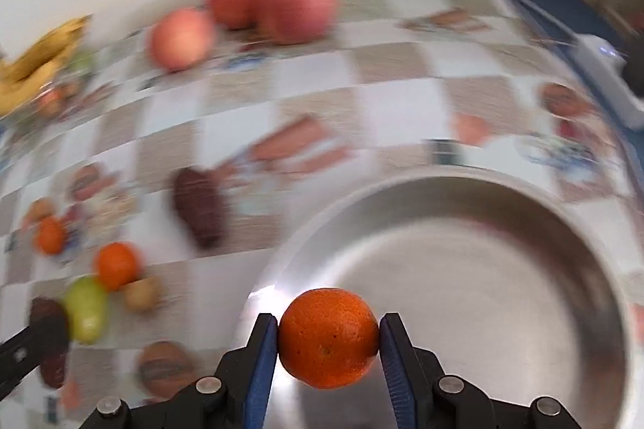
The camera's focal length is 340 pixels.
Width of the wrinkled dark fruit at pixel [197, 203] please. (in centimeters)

3.2 centimetres

